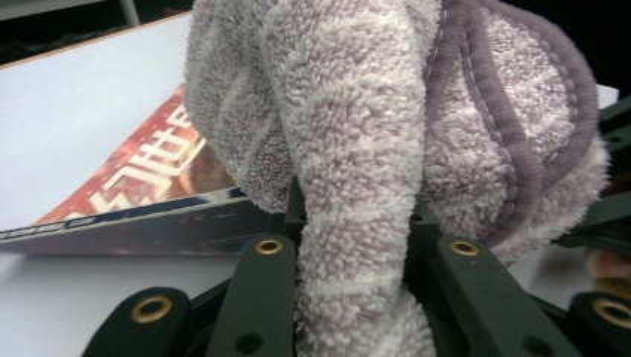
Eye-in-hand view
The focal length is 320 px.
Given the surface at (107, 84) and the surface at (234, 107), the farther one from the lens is the surface at (107, 84).
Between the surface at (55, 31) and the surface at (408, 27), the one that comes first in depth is the surface at (408, 27).
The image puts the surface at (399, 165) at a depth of 6.7 centimetres.
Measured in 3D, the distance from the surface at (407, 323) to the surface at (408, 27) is 6.3 centimetres.
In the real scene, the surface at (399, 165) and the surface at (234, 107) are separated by 5.6 centimetres, point to point.
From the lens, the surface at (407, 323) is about 6.7 centimetres away.
